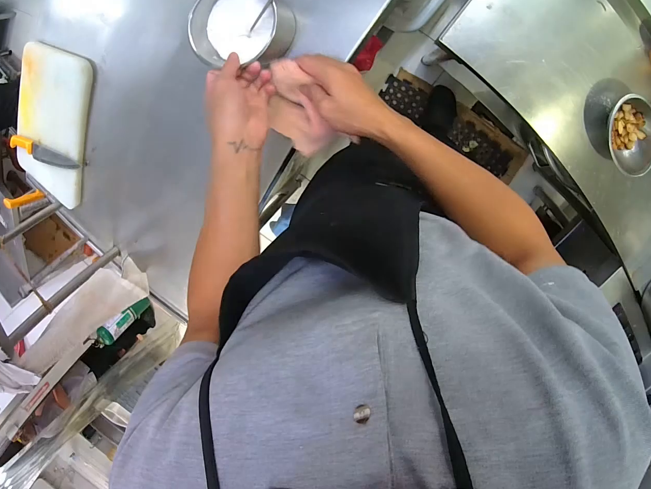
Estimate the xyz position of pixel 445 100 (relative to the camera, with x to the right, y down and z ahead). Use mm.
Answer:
(473, -555, 1081)

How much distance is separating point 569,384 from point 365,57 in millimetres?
636

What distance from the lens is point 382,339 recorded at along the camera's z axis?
0.637 feet

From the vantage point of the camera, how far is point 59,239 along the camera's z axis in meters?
1.526

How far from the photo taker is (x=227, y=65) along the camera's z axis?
30.9 cm

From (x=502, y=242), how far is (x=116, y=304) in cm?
68.3

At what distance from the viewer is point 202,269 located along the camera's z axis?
341 millimetres

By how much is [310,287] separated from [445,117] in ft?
3.602

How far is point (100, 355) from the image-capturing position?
166.6 cm

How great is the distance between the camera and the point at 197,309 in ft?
1.121

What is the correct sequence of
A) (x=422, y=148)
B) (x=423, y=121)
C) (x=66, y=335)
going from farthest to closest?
(x=423, y=121), (x=66, y=335), (x=422, y=148)

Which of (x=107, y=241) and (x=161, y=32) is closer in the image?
(x=161, y=32)

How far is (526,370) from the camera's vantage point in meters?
0.150

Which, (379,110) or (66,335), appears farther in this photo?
(66,335)

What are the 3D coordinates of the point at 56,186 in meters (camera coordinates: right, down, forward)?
(-0.686, -0.156, 0.589)

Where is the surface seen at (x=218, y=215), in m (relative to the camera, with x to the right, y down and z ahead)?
(-0.115, -0.032, 0.330)

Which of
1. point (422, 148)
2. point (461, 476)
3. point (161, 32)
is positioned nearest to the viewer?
point (461, 476)

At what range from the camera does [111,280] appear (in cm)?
56.6

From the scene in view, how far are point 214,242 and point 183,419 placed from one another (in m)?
0.196

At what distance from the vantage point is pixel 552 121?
1.395 feet

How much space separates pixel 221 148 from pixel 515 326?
0.306 m

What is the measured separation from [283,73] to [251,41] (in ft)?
0.281

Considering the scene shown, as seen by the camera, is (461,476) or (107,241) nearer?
(461,476)
